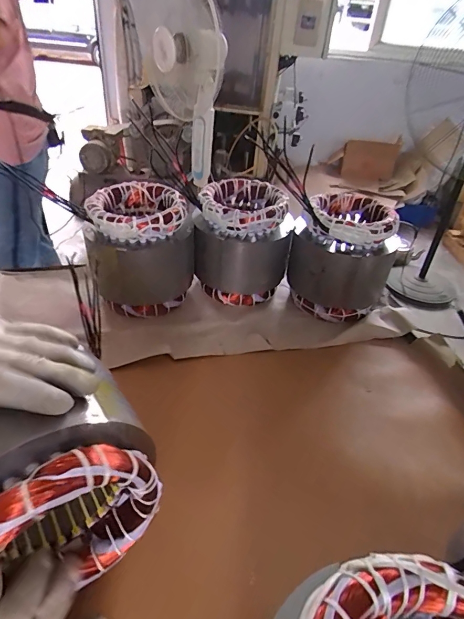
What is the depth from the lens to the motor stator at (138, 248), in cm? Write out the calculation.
Opposite edges: (136, 180), (136, 316)
Actual size parallel to the image plane ≈ 20.3 cm
Size in pixels = 316 − 180 = 136 px
Focal length ≈ 390 px
Depth = focal length × actual size / size in pixels = 390 × 20.3 / 136 = 58.2 cm
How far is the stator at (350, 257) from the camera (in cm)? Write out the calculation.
Opposite edges: (343, 192), (343, 320)
Actual size parallel to the image plane ≈ 19.4 cm
Size in pixels = 320 − 192 = 128 px
Depth = focal length × actual size / size in pixels = 390 × 19.4 / 128 = 59.1 cm
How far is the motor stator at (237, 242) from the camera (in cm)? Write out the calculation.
Opposite edges: (243, 178), (243, 306)
Actual size parallel to the image plane ≈ 20.2 cm
Size in pixels = 306 − 178 = 128 px
Depth = focal length × actual size / size in pixels = 390 × 20.2 / 128 = 61.5 cm
